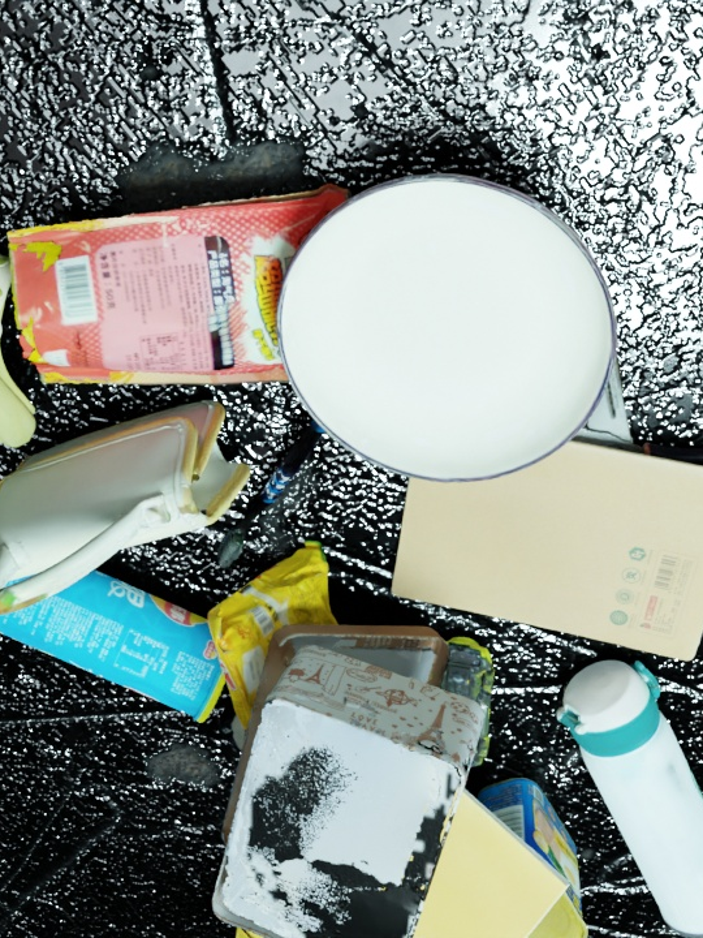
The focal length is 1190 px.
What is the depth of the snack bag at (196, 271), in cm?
72.7
